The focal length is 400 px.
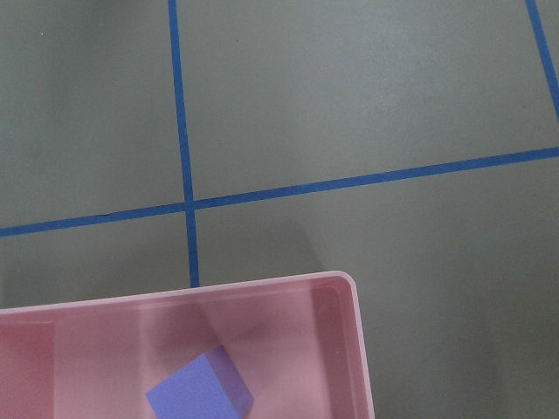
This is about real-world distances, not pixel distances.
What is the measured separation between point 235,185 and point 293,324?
0.517 feet

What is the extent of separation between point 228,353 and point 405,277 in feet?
0.63

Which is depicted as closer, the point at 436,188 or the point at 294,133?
the point at 436,188

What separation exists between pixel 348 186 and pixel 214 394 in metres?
0.23

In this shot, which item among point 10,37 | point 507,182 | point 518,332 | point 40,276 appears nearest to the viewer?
point 518,332

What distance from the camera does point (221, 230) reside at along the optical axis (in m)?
0.43

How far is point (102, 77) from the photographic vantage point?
48.4 cm

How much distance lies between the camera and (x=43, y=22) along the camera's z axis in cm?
50.9

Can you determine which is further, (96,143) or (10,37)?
(10,37)

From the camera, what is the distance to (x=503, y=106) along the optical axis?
419mm

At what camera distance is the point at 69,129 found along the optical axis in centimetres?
47.6

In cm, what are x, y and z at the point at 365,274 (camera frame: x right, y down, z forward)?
(8.6, 6.7, 40.5)

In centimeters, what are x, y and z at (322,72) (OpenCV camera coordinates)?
(4.8, -15.1, 45.0)

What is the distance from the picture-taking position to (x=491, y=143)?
413 millimetres

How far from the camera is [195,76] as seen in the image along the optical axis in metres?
0.47

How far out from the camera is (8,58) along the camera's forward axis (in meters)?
0.51

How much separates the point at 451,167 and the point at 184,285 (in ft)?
0.99

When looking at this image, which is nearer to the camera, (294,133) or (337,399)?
(337,399)

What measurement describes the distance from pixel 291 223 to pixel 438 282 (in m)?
0.16

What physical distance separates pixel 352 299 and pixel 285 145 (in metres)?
0.20

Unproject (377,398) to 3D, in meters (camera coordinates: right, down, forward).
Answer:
(0.093, 0.181, 0.382)

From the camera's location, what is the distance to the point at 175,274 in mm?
427

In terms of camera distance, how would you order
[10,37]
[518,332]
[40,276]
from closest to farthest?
[518,332] < [40,276] < [10,37]
